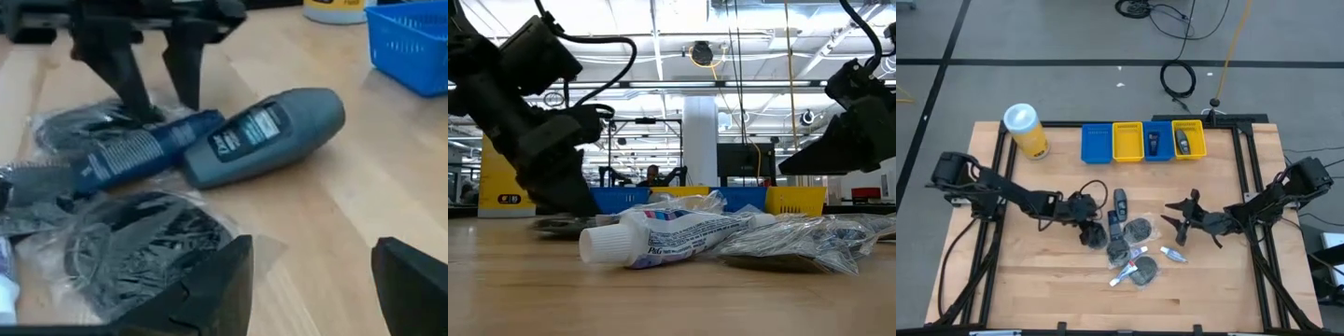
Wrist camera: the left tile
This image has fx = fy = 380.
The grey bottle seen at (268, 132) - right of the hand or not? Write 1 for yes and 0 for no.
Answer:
0
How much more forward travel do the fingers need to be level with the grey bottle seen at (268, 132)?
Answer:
Close to 13.2 cm.
